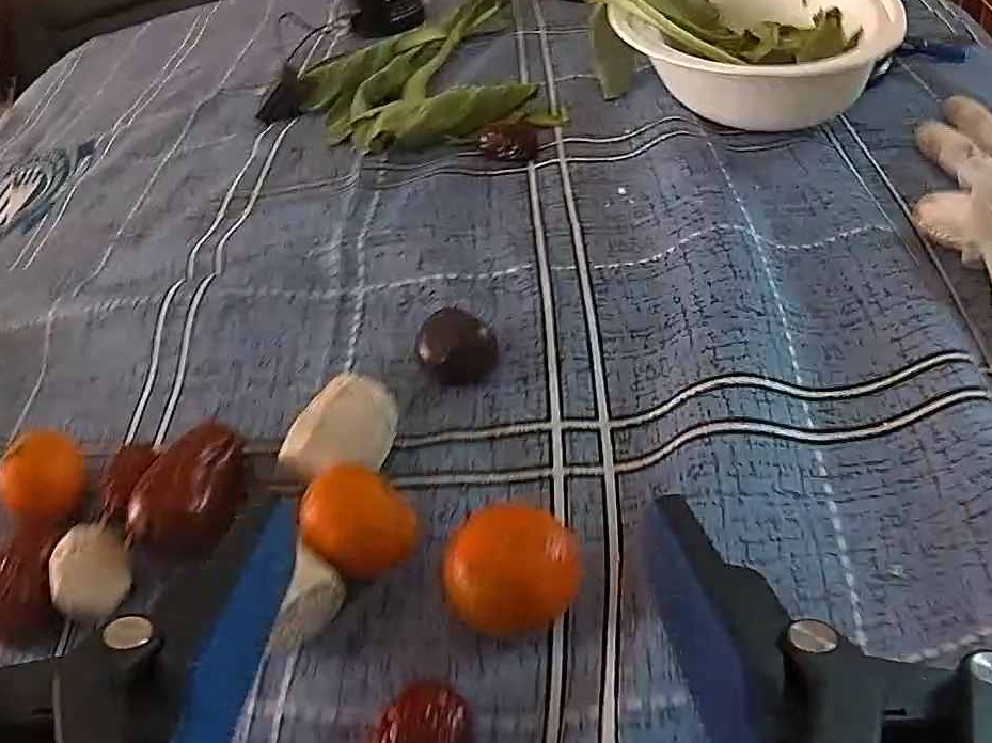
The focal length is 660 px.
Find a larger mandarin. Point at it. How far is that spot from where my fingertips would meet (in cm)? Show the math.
Where the fingertips would meet: pixel (470, 513), depth ≈ 12.9 cm
Larger mandarin: pixel (513, 568), depth ≈ 14.5 cm
Ahead = object depth - fingertip depth = 14.5 - 12.9 = 1.6 cm
Right of the fingertips ≈ 1.0 cm
Down from the fingertips ≈ 1.8 cm
Straight-line distance = √(ahead² + right² + down²) = √(1.6² + 1.0² + 1.8²) = 2.6 cm
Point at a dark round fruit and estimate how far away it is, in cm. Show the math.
Position in the image: (457, 345)
Edges: (421, 323), (489, 374)
Size in pixels = √((489 - 421)² + (374 - 323)²) = 85 px
Actual size ≈ 2.8 cm
Distance from the camera = focal length · actual size / size in pixels = 660 · 2.8 / 85 = 21.7 cm
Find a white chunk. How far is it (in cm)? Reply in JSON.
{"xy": [339, 429], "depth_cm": 18.3}
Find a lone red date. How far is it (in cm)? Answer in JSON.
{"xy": [416, 741], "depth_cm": 12.7}
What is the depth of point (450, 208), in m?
0.27
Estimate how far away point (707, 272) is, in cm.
21.5
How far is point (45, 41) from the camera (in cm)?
130.2
